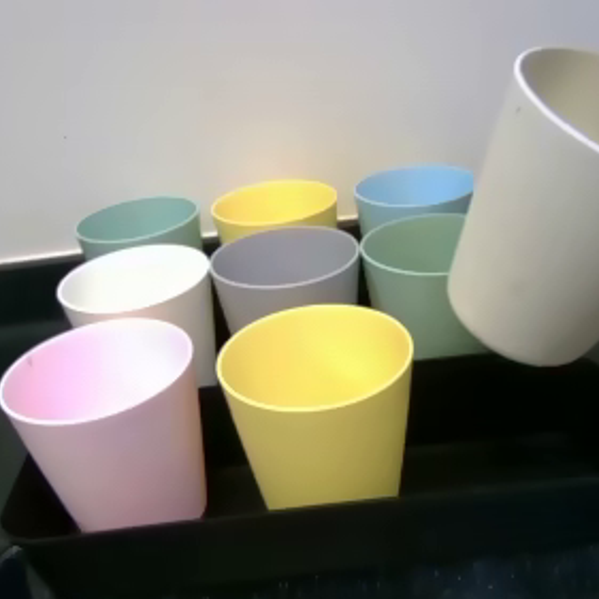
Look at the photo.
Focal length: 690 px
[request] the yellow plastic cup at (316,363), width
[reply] 6.4 cm
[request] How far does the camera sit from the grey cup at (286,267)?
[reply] 38.0 cm
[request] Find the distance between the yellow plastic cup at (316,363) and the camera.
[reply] 29.9 cm
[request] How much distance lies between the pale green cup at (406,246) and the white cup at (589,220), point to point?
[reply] 18.1 cm
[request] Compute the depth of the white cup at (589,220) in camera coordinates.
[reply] 19.1 cm
